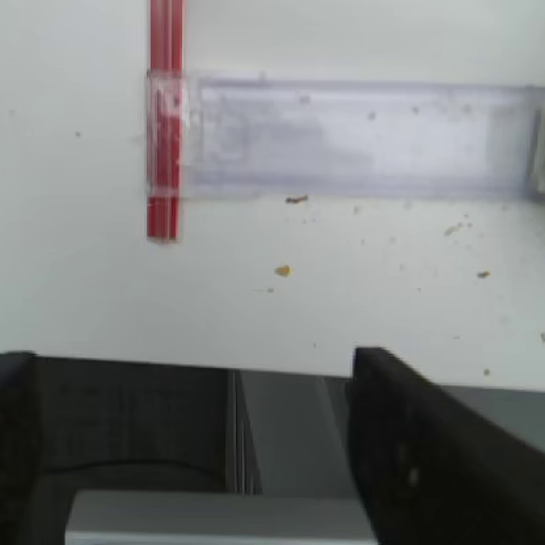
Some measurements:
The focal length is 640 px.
Question: Alignment to the red strip, two components please: lateral and vertical.
Answer: 0.4 inches to the left / 0.1 inches up.

Question: Tool tip moves 6 inches along its heading. Still short of the red strip afterwards?
Answer: No.

